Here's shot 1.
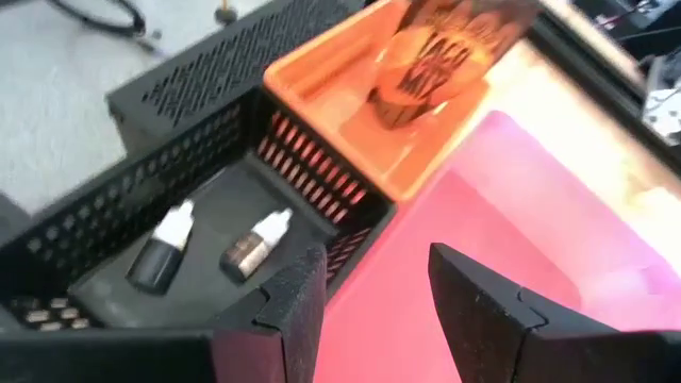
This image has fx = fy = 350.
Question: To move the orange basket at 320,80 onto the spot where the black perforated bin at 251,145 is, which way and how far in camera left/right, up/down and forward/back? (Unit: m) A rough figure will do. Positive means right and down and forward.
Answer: (-0.04, 0.05, -0.04)

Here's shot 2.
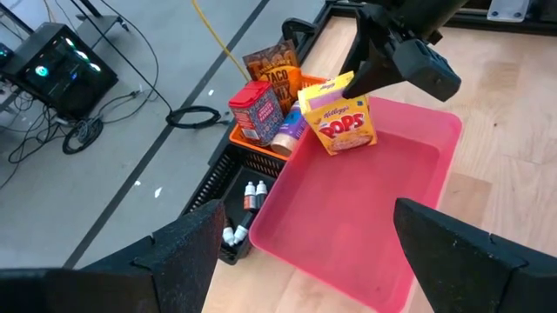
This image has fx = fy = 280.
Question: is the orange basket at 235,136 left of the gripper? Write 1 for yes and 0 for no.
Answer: 1

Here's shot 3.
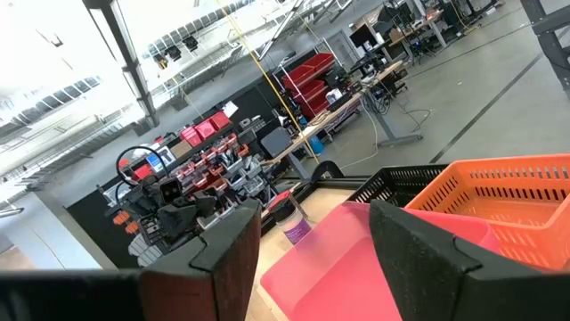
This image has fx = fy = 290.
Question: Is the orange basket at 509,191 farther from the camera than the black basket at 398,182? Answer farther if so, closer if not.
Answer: closer

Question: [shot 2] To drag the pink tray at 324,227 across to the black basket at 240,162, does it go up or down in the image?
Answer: up

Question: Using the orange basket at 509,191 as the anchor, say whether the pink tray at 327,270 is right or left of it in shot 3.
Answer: left

